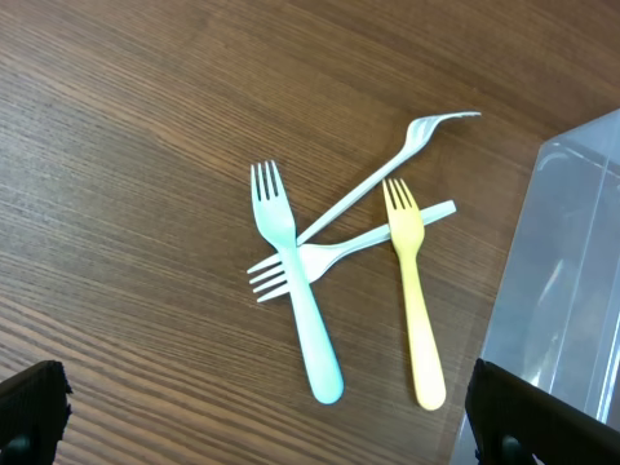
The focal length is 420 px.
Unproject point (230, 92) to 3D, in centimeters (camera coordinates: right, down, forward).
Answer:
(-5.4, -9.4, 27.7)

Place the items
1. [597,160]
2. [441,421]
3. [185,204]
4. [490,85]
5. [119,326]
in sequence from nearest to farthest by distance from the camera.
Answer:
[119,326] < [185,204] < [441,421] < [597,160] < [490,85]

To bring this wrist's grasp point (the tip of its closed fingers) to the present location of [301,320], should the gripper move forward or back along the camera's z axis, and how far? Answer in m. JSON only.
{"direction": "forward", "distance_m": 0.170}

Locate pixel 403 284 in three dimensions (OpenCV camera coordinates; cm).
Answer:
(6.3, 3.6, 29.7)

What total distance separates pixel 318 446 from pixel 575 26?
15.78 inches

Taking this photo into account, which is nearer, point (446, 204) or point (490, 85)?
point (446, 204)

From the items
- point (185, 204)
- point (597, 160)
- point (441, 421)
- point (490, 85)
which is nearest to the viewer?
point (185, 204)

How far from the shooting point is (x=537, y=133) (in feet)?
1.162

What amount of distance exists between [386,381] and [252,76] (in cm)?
22.5

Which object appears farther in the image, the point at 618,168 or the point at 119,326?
the point at 618,168

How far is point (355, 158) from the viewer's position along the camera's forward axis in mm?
300

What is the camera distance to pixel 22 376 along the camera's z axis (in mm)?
77

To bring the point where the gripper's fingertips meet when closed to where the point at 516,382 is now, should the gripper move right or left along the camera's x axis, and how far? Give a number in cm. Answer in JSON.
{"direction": "right", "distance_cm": 4.9}

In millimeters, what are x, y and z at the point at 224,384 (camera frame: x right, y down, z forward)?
(-53, 93, 252)

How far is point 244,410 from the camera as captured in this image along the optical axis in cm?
25.4

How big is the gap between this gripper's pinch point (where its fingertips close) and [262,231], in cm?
17.6

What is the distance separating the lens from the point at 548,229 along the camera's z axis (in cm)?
34.2

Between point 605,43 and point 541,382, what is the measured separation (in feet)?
0.974

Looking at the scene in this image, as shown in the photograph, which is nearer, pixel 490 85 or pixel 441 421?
pixel 441 421

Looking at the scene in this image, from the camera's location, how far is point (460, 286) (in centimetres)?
31.3

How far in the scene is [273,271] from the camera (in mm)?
268

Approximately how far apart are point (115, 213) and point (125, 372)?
0.095 m

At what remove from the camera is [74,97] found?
0.245 meters

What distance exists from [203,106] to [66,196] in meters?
0.103

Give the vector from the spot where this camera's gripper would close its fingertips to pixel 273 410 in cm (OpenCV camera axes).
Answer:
(-1.3, 7.7, 16.5)

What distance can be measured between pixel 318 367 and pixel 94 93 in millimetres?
221

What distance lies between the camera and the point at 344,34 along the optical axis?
31.0 cm
